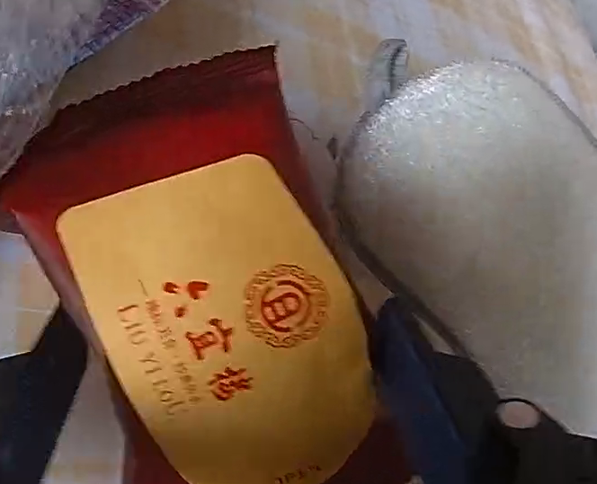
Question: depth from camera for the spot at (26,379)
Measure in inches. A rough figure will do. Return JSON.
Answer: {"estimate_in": 3}

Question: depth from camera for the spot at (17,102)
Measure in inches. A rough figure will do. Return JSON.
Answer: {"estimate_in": 4}

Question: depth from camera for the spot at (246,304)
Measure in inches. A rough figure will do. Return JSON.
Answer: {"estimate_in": 4}

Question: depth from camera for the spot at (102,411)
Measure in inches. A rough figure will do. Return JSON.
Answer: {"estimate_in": 5}

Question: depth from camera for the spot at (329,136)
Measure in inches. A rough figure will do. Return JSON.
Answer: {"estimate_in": 8}

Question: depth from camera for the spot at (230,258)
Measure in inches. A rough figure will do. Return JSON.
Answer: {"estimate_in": 4}

